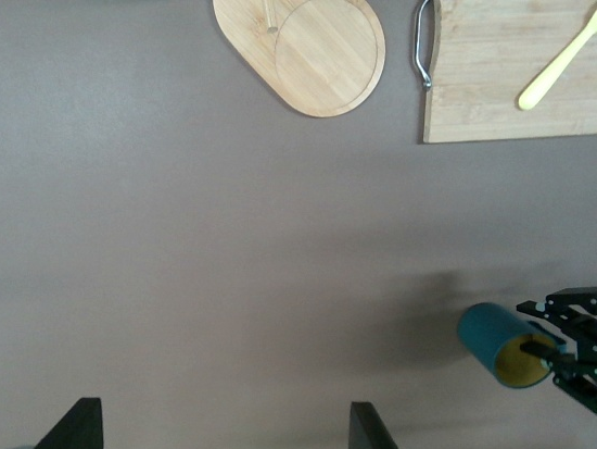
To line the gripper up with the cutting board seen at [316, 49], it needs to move 8.2 centimetres right.
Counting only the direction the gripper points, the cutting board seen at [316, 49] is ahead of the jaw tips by 34.0 centimetres.
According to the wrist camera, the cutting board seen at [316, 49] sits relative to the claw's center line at 28.0 centimetres up.
